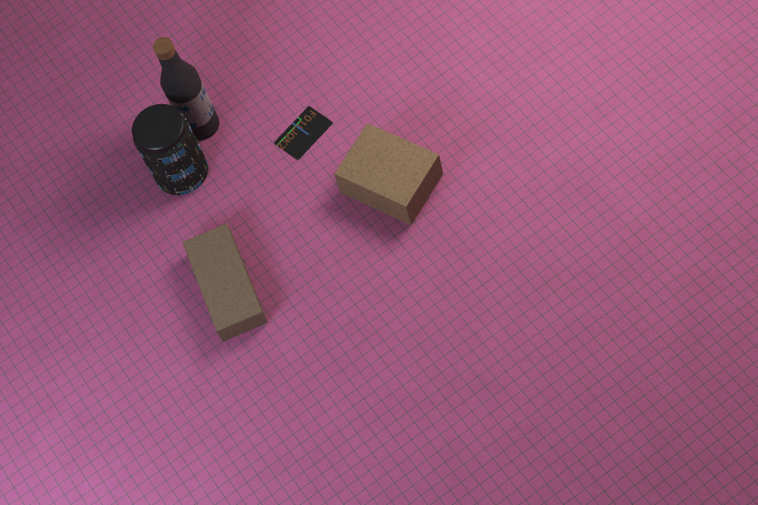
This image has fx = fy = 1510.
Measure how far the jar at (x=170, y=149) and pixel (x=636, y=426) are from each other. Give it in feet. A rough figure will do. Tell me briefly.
Straight line: 3 feet.
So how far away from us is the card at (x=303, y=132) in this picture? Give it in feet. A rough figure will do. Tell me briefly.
Roughly 8 feet from the viewpoint.
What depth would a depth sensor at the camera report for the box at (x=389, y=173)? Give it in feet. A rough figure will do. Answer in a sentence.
I'd say 8 feet.
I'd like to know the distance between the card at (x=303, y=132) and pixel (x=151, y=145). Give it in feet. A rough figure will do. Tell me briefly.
Roughly 1 foot in a straight line.
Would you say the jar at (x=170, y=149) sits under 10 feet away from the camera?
yes
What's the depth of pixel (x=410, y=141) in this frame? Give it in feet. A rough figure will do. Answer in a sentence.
Pixel (x=410, y=141) sits about 8 feet away.
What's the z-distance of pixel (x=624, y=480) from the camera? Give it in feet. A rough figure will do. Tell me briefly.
Roughly 7 feet.
